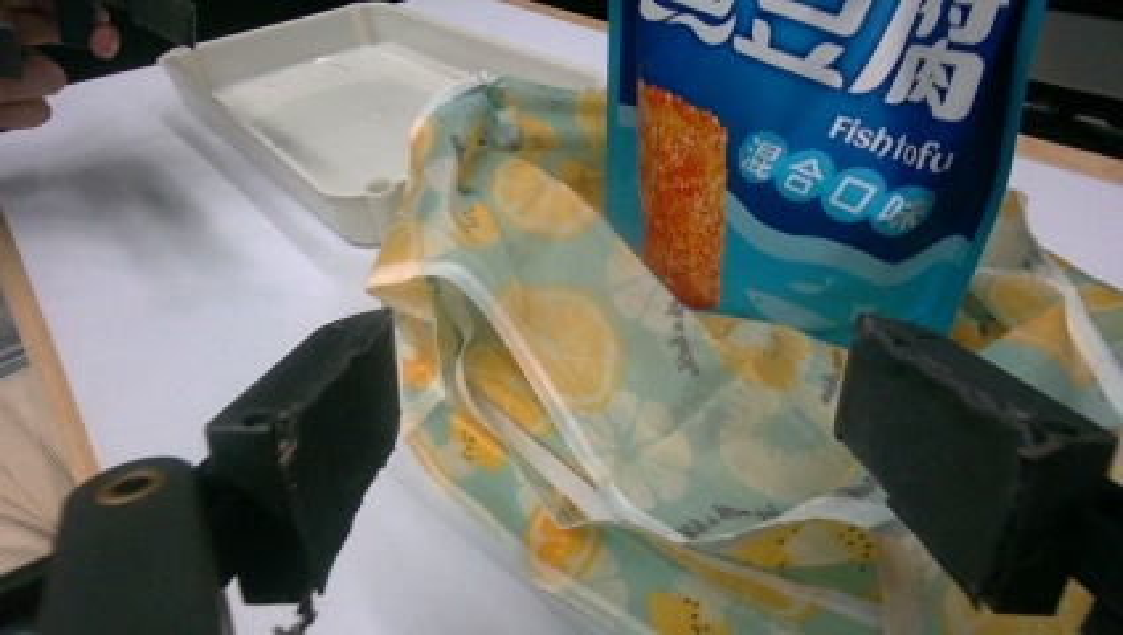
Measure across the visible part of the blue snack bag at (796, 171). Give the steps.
Real span ≈ 15.0 cm
Edges: (610, 171), (1007, 171)
Apparent span = 1007 − 610 = 397 px
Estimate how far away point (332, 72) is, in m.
0.520
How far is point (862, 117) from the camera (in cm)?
16.4
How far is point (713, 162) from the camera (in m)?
0.198
